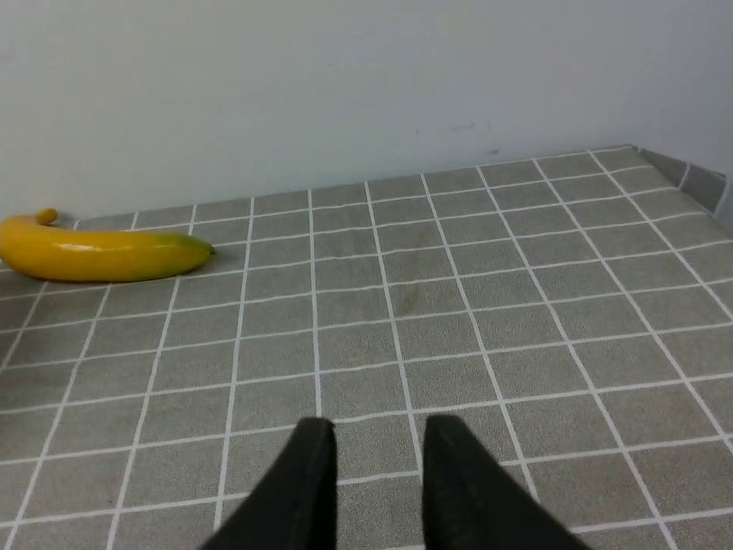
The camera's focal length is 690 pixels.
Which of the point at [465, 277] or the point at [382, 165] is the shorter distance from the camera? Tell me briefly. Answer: The point at [465, 277] sits closer.
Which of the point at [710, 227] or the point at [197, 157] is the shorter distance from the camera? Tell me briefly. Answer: The point at [710, 227] sits closer.
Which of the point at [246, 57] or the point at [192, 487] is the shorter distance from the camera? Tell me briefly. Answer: The point at [192, 487] sits closer.
